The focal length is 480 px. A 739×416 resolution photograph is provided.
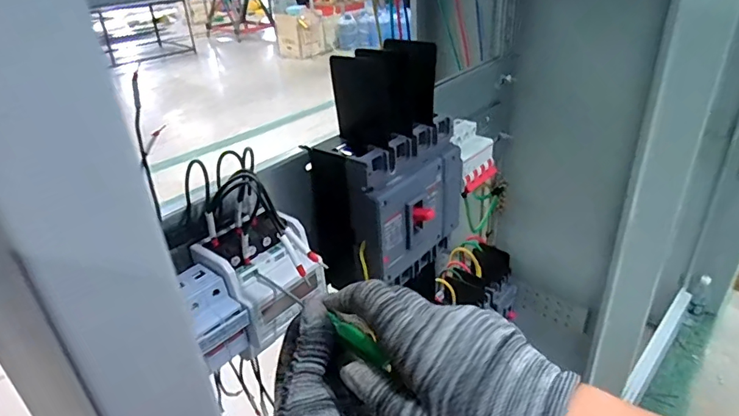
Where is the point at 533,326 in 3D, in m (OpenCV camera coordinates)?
(0.297, 0.215, 0.876)

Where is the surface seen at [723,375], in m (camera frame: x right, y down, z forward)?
(1.261, 0.596, 1.721)

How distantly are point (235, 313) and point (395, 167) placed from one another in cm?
19.0

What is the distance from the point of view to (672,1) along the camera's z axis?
531 millimetres

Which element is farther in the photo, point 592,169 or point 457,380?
point 592,169

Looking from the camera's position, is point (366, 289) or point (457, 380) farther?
point (366, 289)

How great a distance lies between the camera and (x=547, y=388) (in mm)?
248

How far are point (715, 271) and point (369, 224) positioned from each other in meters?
1.810

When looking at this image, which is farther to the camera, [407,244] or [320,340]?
[407,244]

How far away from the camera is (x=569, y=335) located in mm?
856

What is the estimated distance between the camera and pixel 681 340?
5.893 feet

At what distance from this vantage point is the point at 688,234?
5.188ft

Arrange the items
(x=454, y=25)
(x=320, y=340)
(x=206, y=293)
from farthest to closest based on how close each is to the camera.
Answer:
(x=454, y=25) → (x=206, y=293) → (x=320, y=340)

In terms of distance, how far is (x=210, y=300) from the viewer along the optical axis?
346 mm

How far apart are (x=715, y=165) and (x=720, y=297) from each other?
2.153 feet

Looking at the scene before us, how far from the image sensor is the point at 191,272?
14.20 inches

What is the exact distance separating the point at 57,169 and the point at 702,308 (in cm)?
218.3

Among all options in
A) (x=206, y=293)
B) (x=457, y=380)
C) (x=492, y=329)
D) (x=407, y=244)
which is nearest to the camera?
(x=457, y=380)

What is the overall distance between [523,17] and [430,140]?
0.322m

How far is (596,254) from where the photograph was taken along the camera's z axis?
81.1 centimetres

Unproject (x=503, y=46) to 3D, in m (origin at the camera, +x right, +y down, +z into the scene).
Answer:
(0.196, -0.235, 0.704)

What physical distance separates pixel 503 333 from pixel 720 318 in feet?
6.623

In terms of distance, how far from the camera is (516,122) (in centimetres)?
77.4
